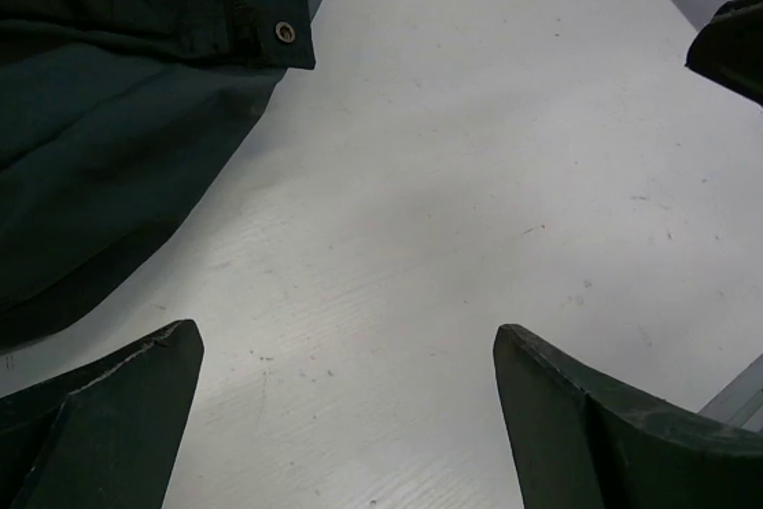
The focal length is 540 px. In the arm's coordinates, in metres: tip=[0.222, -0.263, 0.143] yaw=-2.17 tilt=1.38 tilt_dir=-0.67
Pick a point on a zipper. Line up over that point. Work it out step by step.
Zipper: pixel (239, 14)
Spot straight below the gripper: (261, 424)
Gap right in the image ≈ -0.042 m
Gap up in the image ≈ 0.178 m
Image right, in the arm's axes = (cos(yaw), sin(yaw)) = (cos(-2.17), sin(-2.17)) = (-0.564, -0.826)
Image up, in the arm's axes = (-sin(yaw), cos(yaw)) = (0.826, -0.564)
Move = gap right × image right + gap up × image up = -0.042 × (-0.564, -0.826) + 0.178 × (0.826, -0.564) = (0.171, -0.066) m
Target = tip + move = (0.222, -0.263) + (0.171, -0.066) = (0.393, -0.329) m
Distance to move = √(0.171² + (-0.066)²) = 0.183 m
Lined up before moving (within 0.02 m)? 0.183 ≥ 0.02, so no
